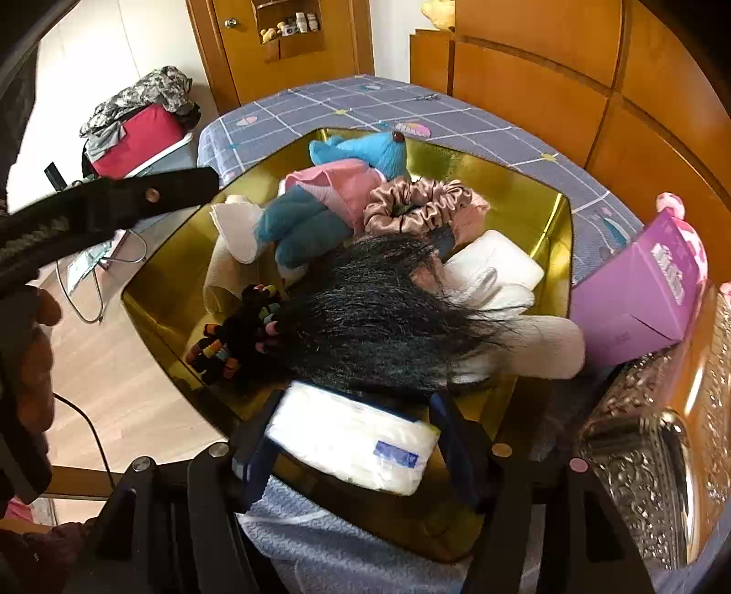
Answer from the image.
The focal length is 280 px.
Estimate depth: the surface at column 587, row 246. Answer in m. 0.213 m
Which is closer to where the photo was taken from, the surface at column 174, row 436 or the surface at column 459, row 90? the surface at column 459, row 90
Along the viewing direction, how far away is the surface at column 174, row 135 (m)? 0.890 m
